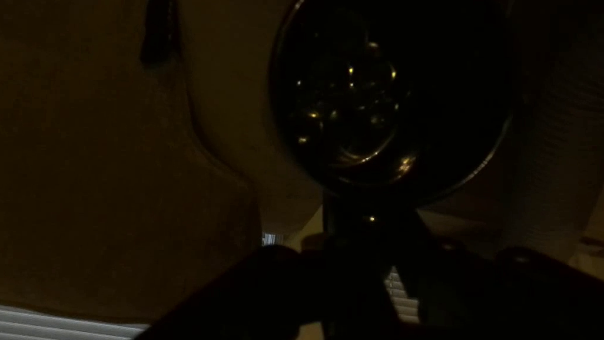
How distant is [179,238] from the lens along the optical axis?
1.856 feet

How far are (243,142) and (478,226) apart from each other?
32.16 inches

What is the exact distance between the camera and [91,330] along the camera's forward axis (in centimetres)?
83.4

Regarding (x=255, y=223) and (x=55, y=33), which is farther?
(x=255, y=223)

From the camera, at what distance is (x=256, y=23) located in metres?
0.422

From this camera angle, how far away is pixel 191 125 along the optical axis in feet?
1.813

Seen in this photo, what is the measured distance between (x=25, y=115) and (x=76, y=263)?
7.39 inches

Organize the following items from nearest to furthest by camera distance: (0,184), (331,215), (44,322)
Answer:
(331,215)
(0,184)
(44,322)

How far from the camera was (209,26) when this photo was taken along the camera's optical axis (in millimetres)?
446

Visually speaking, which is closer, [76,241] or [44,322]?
[76,241]

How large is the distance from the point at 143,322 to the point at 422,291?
548mm

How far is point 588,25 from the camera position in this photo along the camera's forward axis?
0.541 metres

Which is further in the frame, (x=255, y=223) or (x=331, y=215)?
(x=255, y=223)

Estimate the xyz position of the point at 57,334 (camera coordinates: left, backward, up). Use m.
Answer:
(0.474, -0.818, -0.319)

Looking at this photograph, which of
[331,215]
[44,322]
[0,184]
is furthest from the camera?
[44,322]

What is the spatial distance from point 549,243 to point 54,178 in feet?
2.666

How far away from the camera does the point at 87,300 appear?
21.71 inches

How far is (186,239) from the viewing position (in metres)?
0.569

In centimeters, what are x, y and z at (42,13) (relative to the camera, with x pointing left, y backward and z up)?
(29.2, -48.1, 17.6)

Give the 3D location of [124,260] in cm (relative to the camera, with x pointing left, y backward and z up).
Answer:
(22.9, -54.7, -11.6)

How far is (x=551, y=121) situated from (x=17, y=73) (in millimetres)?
685

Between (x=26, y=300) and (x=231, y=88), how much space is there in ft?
1.222

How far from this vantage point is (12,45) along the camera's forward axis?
0.471m
